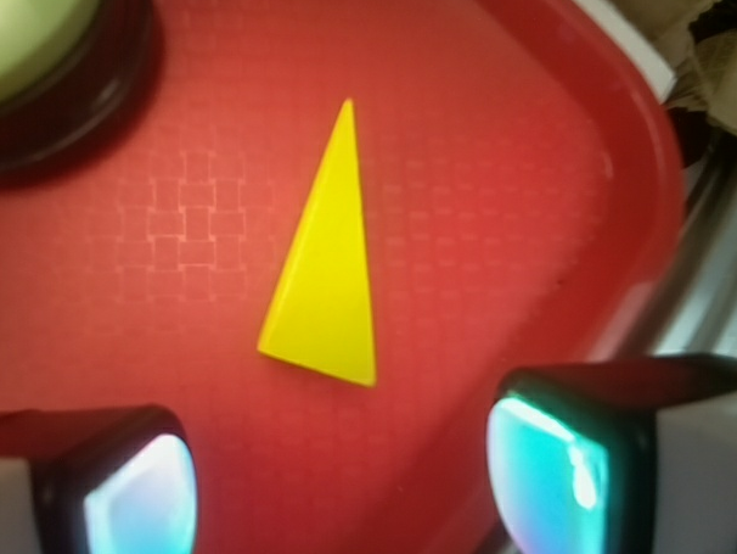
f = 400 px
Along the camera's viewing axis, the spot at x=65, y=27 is 7.9 cm out.
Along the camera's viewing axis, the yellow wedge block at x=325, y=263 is 8.8 cm out.
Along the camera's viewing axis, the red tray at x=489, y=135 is 13.4 cm out.
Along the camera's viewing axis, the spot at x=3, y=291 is 9.6 cm out.
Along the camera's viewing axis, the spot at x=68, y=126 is 9.4 cm out.
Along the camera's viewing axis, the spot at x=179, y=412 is 10.2 cm out.
